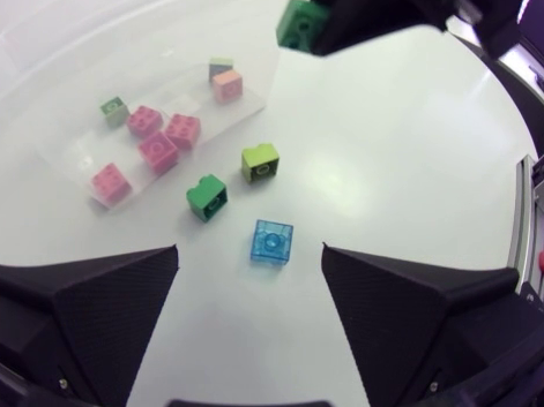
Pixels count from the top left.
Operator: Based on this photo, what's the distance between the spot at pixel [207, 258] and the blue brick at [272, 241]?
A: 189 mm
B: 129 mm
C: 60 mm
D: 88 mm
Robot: C
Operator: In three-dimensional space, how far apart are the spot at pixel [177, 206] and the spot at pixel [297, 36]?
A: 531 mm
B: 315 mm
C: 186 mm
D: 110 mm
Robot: C
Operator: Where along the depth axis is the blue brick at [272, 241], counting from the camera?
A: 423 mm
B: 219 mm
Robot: B
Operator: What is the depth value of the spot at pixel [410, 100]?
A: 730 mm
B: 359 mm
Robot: B
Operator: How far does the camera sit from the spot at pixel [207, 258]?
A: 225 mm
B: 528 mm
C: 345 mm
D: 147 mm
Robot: A
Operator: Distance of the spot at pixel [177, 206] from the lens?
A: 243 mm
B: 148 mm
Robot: A
